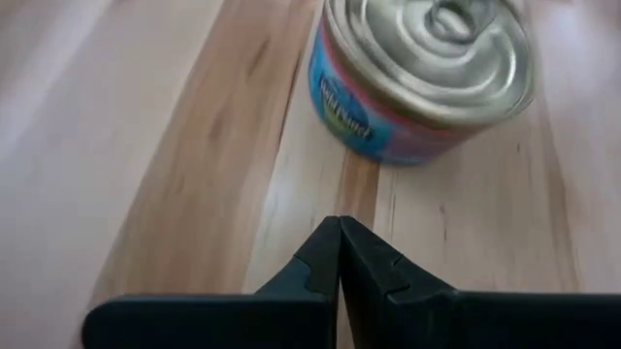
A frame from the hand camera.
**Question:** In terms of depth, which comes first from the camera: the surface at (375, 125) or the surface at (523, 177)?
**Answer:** The surface at (375, 125).

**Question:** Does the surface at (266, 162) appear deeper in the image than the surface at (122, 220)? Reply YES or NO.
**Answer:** YES.

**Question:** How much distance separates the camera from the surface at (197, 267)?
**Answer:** About 11 cm.

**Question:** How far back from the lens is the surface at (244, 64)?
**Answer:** About 14 cm.

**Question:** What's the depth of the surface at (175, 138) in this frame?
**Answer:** About 12 cm.

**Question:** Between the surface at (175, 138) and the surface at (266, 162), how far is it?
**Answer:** About 4 cm.

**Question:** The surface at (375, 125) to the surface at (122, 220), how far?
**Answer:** About 9 cm.

